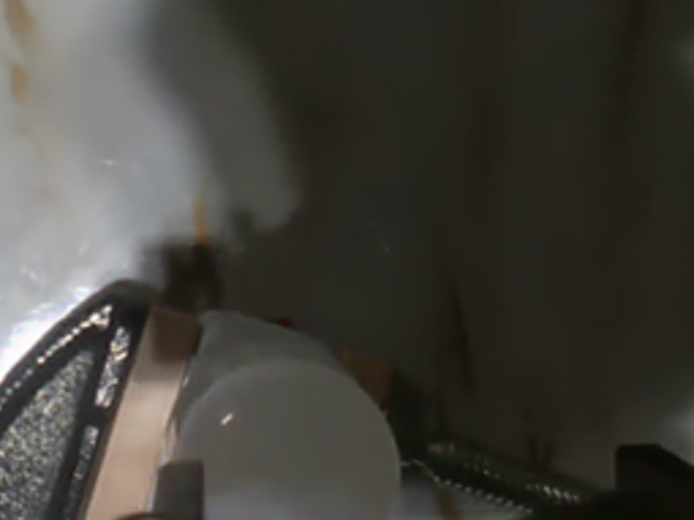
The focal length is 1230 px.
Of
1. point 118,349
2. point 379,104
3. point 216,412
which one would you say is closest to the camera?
point 216,412

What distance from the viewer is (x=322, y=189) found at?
1.194 feet

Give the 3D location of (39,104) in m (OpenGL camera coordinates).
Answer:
(-0.090, 0.045, -0.352)

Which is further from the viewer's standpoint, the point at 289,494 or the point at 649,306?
the point at 649,306

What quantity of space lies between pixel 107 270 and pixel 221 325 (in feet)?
0.167

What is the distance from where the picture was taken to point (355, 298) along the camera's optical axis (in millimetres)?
366

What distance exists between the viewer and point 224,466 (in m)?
0.253

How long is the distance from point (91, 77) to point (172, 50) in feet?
0.083

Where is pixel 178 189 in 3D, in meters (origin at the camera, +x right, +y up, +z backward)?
(-0.049, 0.021, -0.358)

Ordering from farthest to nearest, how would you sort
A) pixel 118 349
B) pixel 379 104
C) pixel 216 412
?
pixel 379 104 > pixel 118 349 > pixel 216 412

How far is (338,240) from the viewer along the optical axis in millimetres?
365

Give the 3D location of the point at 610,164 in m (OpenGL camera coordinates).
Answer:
(0.077, 0.028, -0.376)

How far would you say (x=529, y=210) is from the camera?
373mm

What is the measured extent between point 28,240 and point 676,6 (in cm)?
20.4

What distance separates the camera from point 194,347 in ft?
1.106

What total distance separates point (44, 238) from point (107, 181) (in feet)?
0.082

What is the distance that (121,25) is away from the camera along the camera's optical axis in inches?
13.95

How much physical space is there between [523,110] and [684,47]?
0.051 m

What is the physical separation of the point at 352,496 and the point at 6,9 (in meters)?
0.183

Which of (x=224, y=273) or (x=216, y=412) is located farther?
(x=224, y=273)

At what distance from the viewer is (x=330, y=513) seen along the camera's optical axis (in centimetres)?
25.6

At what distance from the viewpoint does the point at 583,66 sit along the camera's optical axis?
374 mm
